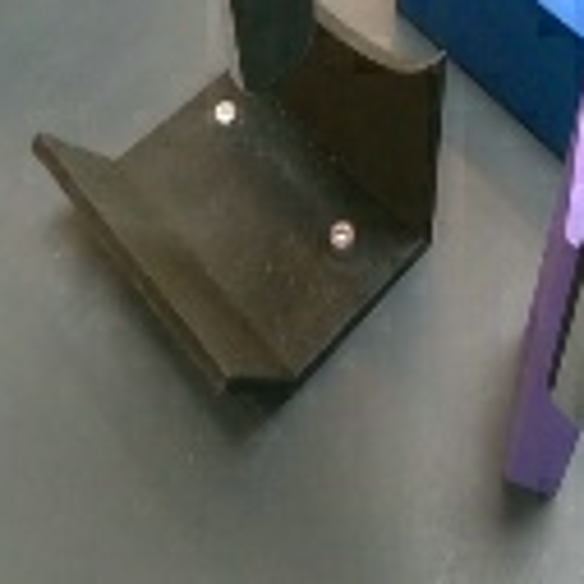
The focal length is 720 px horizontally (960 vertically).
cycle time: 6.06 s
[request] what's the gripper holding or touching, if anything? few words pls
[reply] Nothing clearly visible in its grip
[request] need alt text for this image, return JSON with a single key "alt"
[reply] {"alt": "Dark bracket-like part with two shiny fasteners on a grey surface, near blue and purple objects"}
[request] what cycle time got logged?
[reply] The logged cycle time is 6.06 s.
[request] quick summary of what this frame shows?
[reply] A dark angled bracket-like part with two shiny screw heads sits on a grey surface, with a blue object at the top right and a purple part at the right edge.
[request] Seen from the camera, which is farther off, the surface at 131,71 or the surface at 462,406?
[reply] surface at 131,71
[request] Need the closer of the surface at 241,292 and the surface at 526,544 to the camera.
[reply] surface at 526,544
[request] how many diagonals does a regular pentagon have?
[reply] A regular pentagon has five diagonals.
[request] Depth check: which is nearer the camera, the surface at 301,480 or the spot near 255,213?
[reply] surface at 301,480
